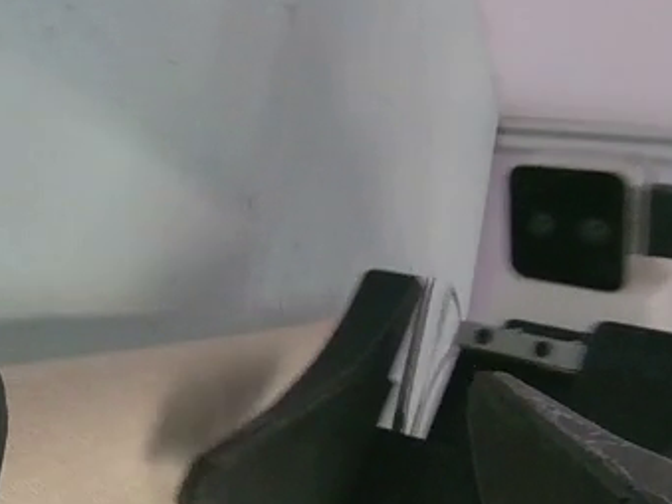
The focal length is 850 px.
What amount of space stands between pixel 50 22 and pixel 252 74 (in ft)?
0.368

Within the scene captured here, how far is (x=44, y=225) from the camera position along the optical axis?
0.183 meters

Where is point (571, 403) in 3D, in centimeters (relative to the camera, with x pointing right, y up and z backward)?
(6.7, -4.4, -25.4)

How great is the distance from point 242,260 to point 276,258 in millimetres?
32

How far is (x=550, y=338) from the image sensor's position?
0.283m

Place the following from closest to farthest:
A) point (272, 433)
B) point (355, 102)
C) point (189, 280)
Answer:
point (272, 433) < point (189, 280) < point (355, 102)

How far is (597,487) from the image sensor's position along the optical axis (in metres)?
0.097

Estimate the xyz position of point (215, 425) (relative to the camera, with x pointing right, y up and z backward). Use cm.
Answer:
(-4.1, -5.9, -28.2)

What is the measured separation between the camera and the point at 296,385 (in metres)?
0.251

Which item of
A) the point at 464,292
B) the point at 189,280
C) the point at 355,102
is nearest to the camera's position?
the point at 189,280

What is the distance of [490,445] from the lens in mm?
138

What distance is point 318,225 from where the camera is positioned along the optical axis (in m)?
0.369

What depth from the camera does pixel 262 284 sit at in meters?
0.315

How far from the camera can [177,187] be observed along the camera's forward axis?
24.2cm

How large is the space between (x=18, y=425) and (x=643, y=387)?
0.170 metres

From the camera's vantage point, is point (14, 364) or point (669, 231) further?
point (669, 231)

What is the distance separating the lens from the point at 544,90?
82.4 cm

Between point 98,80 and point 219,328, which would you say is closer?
point 98,80

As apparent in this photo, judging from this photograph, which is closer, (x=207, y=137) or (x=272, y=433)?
(x=272, y=433)

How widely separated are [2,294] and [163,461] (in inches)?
3.75

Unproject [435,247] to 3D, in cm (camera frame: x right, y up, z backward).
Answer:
(7.1, 0.3, -64.2)

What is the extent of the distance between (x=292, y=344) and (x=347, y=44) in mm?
133

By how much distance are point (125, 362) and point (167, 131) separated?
64 mm
